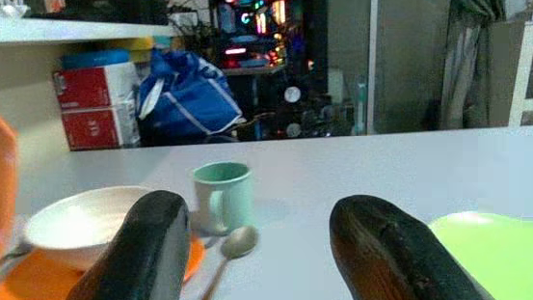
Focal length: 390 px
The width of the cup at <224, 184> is 71 mm.
